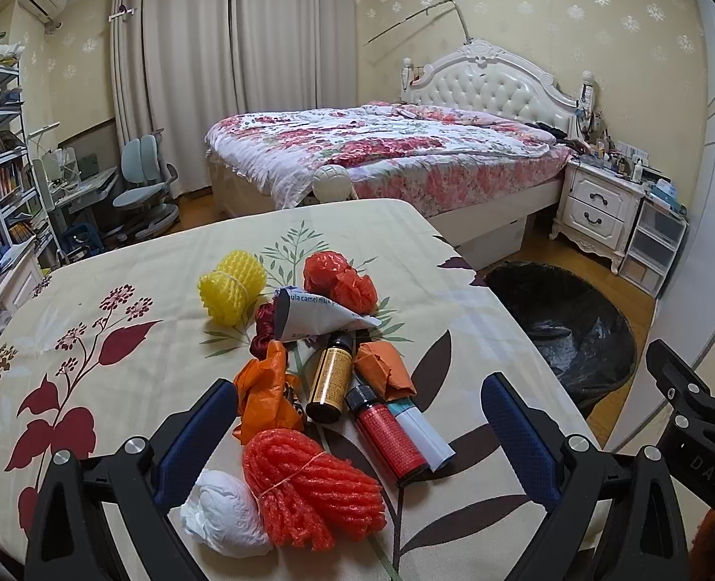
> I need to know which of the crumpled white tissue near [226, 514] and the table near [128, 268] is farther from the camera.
The table
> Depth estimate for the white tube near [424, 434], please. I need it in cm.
Approximately 17.4 centimetres
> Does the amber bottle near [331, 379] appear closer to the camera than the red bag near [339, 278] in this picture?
Yes
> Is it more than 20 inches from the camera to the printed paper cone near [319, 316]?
No
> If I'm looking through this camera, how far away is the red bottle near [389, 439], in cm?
Approximately 16.4 centimetres
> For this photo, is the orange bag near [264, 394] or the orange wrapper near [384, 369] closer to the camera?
The orange bag
